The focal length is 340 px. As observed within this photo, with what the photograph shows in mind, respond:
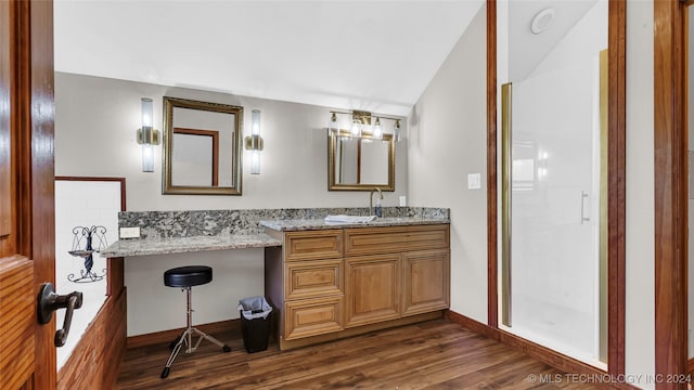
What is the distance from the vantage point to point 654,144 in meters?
1.79

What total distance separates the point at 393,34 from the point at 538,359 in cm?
270

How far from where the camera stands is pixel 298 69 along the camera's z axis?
2.92 meters

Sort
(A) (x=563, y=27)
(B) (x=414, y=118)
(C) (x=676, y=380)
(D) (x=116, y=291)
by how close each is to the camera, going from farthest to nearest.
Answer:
1. (B) (x=414, y=118)
2. (A) (x=563, y=27)
3. (D) (x=116, y=291)
4. (C) (x=676, y=380)

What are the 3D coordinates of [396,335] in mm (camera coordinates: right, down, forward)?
(403, 1147, 2789)

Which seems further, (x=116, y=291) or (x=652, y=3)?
(x=116, y=291)

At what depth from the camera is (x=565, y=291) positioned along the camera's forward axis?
2.51 meters

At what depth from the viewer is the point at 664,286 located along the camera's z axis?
173 cm

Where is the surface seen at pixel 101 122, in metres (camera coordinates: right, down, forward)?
(-1.79, -0.53, 2.49)

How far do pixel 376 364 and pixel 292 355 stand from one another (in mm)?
605

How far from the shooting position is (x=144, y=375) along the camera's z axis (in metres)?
2.16

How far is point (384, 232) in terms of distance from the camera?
285 centimetres

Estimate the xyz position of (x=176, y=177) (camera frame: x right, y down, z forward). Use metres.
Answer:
(-1.36, -0.14, 2.72)

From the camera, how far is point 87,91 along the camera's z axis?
246cm

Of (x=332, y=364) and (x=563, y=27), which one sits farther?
(x=563, y=27)

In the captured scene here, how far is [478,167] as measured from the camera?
112 inches

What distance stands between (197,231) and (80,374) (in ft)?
4.71

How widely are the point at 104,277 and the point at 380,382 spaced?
1990 mm

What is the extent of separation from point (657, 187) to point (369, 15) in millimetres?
2180

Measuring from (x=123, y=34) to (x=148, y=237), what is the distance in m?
1.46

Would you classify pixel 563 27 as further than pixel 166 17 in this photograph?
Yes

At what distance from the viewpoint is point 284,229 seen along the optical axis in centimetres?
246

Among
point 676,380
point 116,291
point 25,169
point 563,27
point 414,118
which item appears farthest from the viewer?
point 414,118
